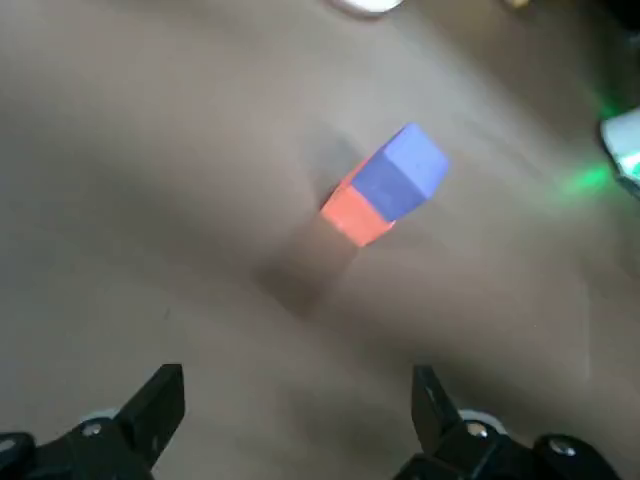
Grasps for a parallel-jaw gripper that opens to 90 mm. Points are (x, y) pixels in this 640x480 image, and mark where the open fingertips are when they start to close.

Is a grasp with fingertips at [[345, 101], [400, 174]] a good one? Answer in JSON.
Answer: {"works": false, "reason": "finger_hits_object"}

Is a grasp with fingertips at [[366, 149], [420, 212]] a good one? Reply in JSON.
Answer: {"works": true}

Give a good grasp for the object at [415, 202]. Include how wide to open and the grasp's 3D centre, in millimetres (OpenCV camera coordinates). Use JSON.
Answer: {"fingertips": [[371, 141], [426, 204]], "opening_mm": 81, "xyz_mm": [75, -70, 375]}

